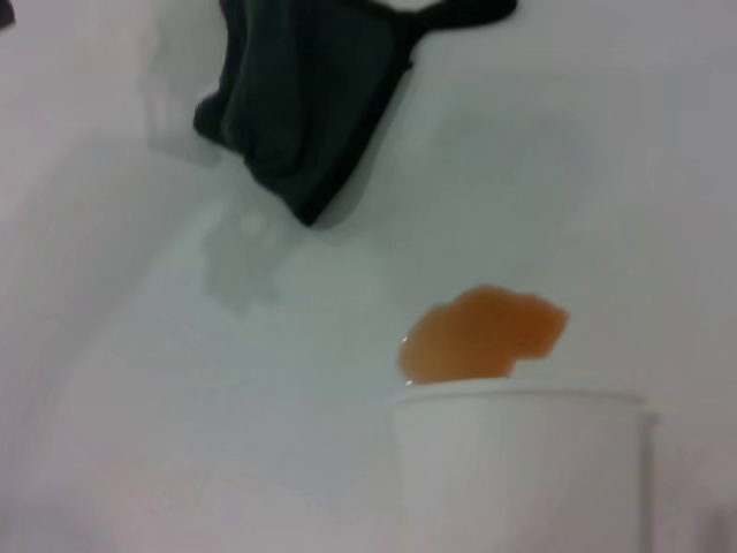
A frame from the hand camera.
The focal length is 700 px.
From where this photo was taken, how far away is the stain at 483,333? 0.25m, roughly.
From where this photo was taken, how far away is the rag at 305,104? 0.28m, roughly.
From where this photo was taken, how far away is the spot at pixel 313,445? 0.25m, roughly.
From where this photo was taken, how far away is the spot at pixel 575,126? 0.28m, roughly.
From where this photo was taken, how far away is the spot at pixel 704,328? 0.24m, roughly.
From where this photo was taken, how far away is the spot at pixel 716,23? 0.28m, roughly.
